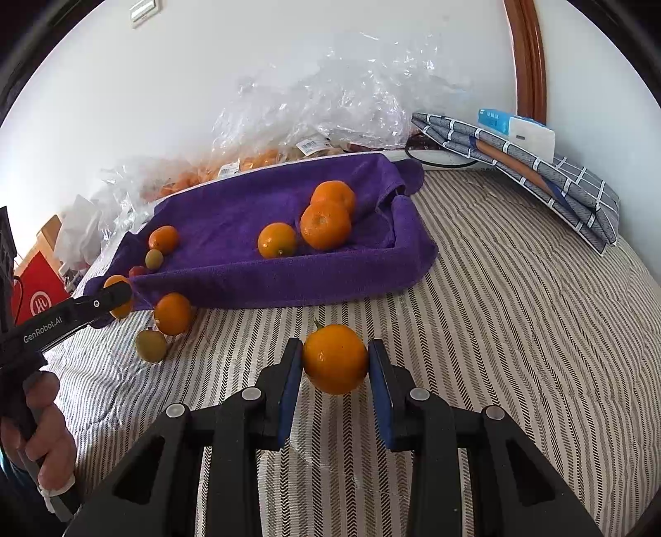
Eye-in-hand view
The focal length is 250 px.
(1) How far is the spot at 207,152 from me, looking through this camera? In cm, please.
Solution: 44 centimeters
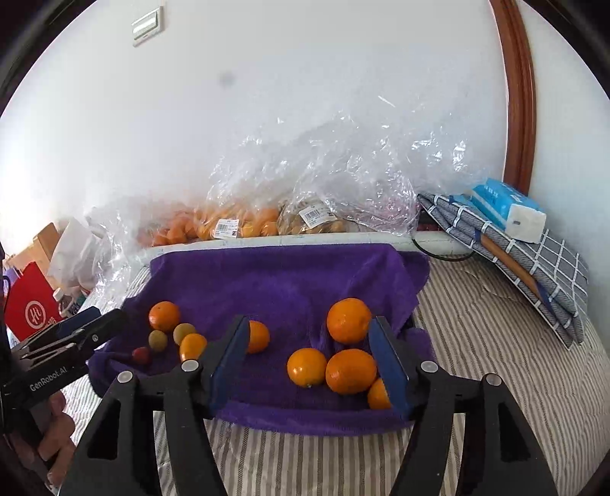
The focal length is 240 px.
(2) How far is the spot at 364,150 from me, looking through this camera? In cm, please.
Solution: 32 centimeters
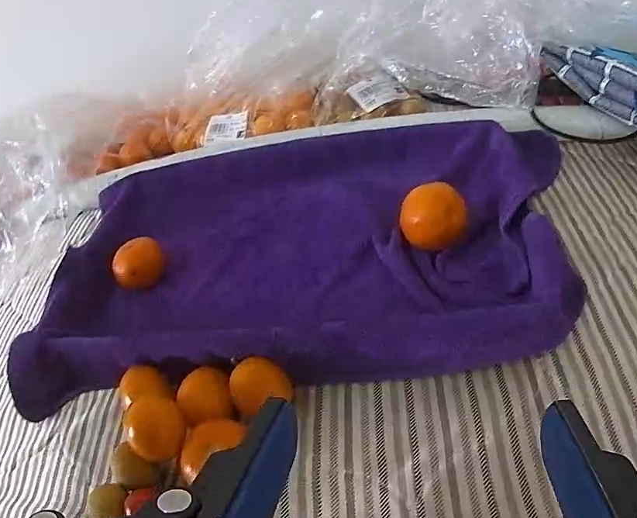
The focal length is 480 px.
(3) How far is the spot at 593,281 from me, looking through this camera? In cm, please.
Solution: 26 centimeters
